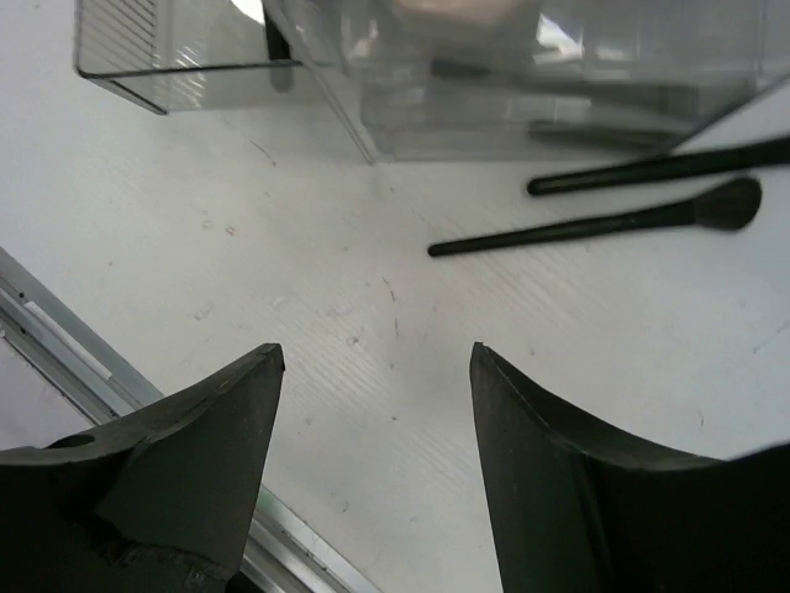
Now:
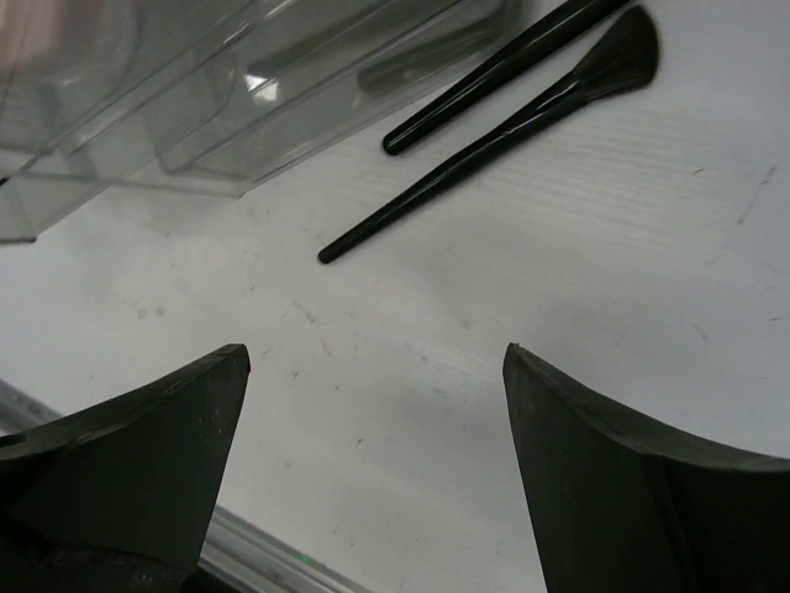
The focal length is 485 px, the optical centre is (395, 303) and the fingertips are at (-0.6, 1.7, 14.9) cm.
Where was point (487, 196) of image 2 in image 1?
[588, 258]
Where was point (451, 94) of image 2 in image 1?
[598, 172]
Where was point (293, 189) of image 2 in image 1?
[426, 180]
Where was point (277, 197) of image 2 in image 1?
[407, 180]
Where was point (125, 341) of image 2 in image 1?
[173, 243]
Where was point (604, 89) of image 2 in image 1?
[709, 221]
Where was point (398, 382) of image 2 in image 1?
[451, 379]
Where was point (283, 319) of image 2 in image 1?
[364, 287]
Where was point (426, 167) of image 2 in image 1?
[552, 216]
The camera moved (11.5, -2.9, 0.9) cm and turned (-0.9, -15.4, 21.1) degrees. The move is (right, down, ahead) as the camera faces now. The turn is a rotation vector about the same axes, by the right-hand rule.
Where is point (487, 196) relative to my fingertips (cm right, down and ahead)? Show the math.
Match in image 1: (588, 258)
Lens distortion: small
With the camera's turn undone = (588, 258) rotated by (0.9, 15.4, -21.1) degrees = (721, 139)
Parallax in x = 721 - 487 = 234 px
Pixels from centre = 721 - 395 = 326 px
Depth = (focal length * move right - pixels from centre * move ahead) / parallax = (485 * 11.5 - 326 * 0.9) / 234 = (5577.5 - 293.4) / 234 = 5284.1 / 234 = 22.6 cm
Right of the camera = (x - centre x) * depth / focal length = (487 - 395) * 22.6 / 485 = 4.3 cm
Down from the camera = (y - centre y) * depth / focal length = (196 - 303) * 22.6 / 485 = -5.0 cm
Offset = (right, down, depth) - fingertips = (4.3, -5.0, 22.6) - (-0.6, 1.7, 14.9) = (4.9, -6.7, 7.7) cm
Between the fingers? no
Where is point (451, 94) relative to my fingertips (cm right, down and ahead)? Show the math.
Match in image 1: (598, 172)
Lens distortion: small
With the camera's turn undone = (598, 172) rotated by (0.9, 15.4, -21.1) degrees = (696, 42)
Parallax in x = 696 - 451 = 245 px
Pixels from centre = 696 - 395 = 301 px
Depth = (focal length * move right - pixels from centre * move ahead) / parallax = (485 * 11.5 - 301 * 0.9) / 245 = (5577.5 - 270.9) / 245 = 5306.6 / 245 = 21.7 cm
Right of the camera = (x - centre x) * depth / focal length = (451 - 395) * 21.7 / 485 = 2.5 cm
Down from the camera = (y - centre y) * depth / focal length = (94 - 303) * 21.7 / 485 = -9.4 cm
Offset = (right, down, depth) - fingertips = (2.5, -9.4, 21.7) - (-0.6, 1.7, 14.9) = (3.1, -11.1, 6.8) cm
Between the fingers? no
